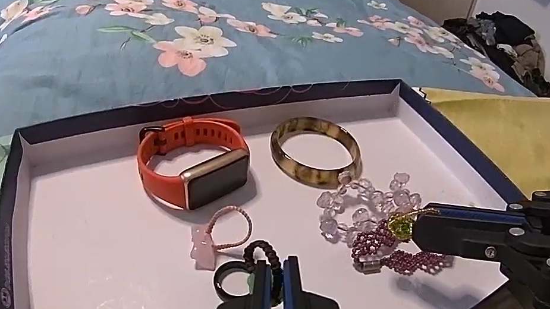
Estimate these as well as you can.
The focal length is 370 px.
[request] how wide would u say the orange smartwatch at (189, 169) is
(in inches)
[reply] 2.5 in.
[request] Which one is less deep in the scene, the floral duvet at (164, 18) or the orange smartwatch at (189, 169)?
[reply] The orange smartwatch.
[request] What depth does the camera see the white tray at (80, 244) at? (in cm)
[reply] 17.1 cm.
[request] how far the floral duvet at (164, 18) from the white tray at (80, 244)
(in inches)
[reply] 18.5 in.
